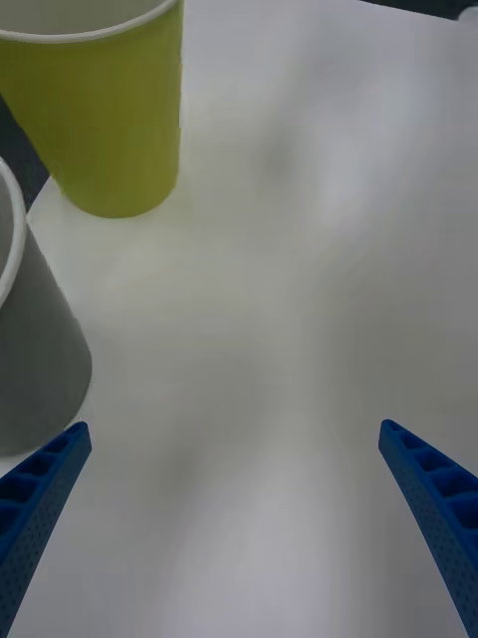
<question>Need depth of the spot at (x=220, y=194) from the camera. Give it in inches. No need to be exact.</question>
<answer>21 inches</answer>
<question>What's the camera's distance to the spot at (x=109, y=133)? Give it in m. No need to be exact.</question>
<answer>0.37 meters</answer>
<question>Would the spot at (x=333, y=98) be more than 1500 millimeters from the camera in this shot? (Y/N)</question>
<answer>N</answer>
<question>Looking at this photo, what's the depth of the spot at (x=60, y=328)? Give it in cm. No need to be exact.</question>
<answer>30 centimeters</answer>
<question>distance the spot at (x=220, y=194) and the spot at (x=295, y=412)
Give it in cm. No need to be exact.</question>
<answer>30 centimeters</answer>
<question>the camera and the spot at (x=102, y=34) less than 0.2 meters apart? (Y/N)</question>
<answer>N</answer>
